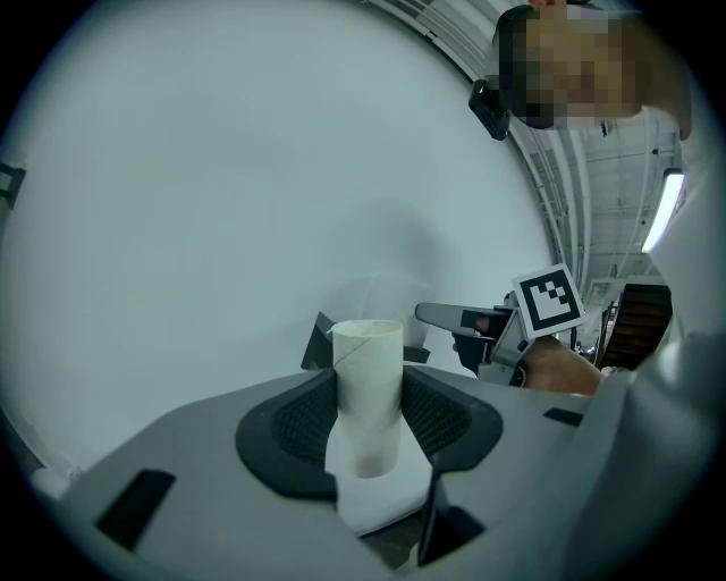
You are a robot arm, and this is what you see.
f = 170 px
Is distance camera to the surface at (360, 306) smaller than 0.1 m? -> No.
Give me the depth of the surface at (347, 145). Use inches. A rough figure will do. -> Roughly 10 in.
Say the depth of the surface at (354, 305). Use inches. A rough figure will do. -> Roughly 11 in.
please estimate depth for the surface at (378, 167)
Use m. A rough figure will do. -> Roughly 0.29 m.
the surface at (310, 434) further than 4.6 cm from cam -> Yes.
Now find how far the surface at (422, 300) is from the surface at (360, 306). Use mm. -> Roughly 150 mm.
